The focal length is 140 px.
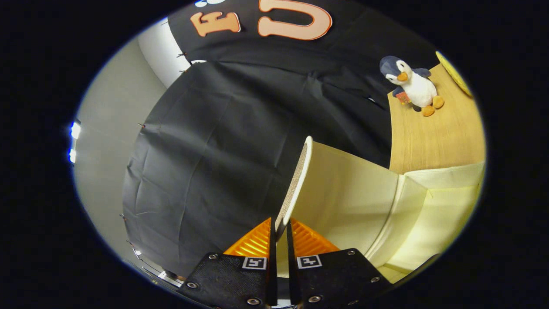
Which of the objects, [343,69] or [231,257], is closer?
[231,257]

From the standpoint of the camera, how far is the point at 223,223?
2.161ft

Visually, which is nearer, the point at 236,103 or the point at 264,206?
the point at 264,206

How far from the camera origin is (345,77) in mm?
643

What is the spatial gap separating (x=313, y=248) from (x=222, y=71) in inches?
46.84

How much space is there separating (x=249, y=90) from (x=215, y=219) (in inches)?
35.27

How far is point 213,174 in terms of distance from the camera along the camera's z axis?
0.723 metres

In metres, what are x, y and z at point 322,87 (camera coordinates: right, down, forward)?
(0.278, -0.462, 0.732)

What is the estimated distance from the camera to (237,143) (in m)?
0.765

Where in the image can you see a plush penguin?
(412,86)

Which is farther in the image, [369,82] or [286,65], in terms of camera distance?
[286,65]

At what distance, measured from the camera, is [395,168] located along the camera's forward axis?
13.73 inches

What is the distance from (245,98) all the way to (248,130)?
24.8 cm

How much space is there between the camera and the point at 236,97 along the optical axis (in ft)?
2.711

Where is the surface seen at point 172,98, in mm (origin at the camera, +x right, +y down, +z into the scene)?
(-837, -532, 866)

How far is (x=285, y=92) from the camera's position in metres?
0.780

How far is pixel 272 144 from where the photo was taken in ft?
2.490

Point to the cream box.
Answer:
[436,206]

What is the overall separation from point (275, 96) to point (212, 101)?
1.388 feet
